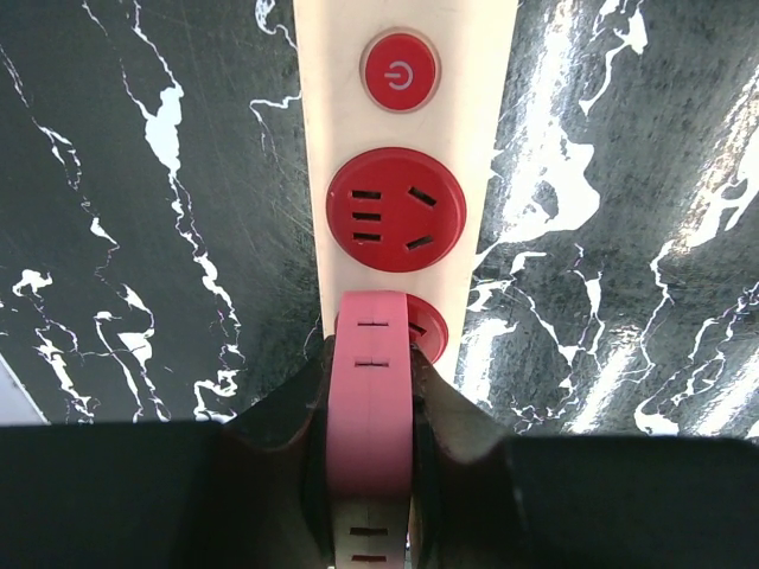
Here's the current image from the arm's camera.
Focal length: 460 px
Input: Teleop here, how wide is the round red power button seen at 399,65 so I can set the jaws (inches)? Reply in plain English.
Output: The span of the round red power button seen at 399,65 from edge to edge is 0.6 inches.
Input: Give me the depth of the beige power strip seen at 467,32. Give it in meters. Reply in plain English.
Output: The camera is separated from the beige power strip seen at 467,32 by 0.094 meters.
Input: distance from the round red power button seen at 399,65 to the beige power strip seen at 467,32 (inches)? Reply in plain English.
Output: The 3D distance between the round red power button seen at 399,65 and the beige power strip seen at 467,32 comes to 0.6 inches.
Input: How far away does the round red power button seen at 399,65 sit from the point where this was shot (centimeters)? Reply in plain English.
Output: Looking through the camera, the round red power button seen at 399,65 is about 9.7 centimeters away.
